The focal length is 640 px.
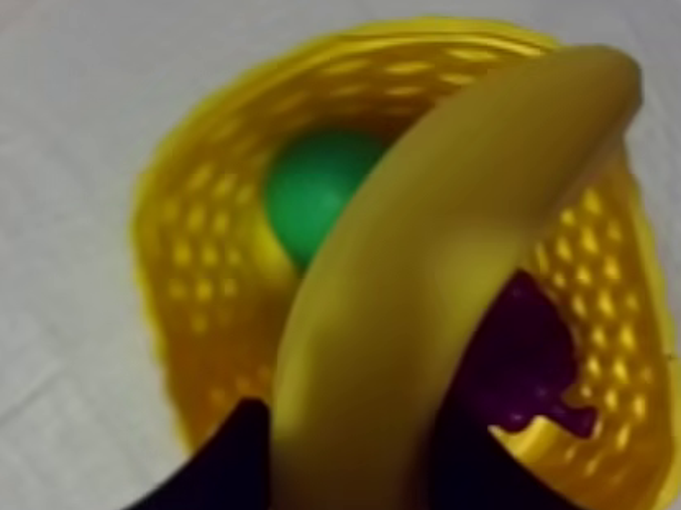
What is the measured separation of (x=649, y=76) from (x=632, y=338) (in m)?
0.156

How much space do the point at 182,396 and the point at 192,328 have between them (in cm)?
2.8

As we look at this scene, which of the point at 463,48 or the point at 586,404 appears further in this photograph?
the point at 586,404

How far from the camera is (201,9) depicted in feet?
1.082

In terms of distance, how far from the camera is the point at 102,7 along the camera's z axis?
1.103 ft

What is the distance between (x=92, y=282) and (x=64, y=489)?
4.73 inches

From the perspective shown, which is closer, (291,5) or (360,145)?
(360,145)

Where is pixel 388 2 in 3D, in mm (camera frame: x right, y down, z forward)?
(24, -134, 319)

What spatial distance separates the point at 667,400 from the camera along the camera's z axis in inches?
8.08

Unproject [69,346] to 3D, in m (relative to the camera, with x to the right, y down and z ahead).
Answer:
(-0.149, 0.049, 0.325)

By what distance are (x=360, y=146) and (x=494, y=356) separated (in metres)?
0.104

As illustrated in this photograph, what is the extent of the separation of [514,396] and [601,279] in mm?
60

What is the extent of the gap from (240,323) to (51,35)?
22.2 cm

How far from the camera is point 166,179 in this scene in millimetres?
224

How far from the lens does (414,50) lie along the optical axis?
0.758ft

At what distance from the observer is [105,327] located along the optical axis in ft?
1.062

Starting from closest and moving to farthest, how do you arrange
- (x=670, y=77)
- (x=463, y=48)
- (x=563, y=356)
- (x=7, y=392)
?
1. (x=463, y=48)
2. (x=563, y=356)
3. (x=670, y=77)
4. (x=7, y=392)

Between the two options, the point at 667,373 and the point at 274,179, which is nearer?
the point at 667,373

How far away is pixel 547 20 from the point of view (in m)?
0.311

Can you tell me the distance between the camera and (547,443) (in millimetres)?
271

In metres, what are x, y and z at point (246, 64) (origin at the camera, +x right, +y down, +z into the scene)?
(-0.050, -0.100, 0.324)

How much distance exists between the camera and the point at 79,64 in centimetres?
33.5

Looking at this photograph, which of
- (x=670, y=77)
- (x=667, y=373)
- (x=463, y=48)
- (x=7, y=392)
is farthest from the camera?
(x=7, y=392)
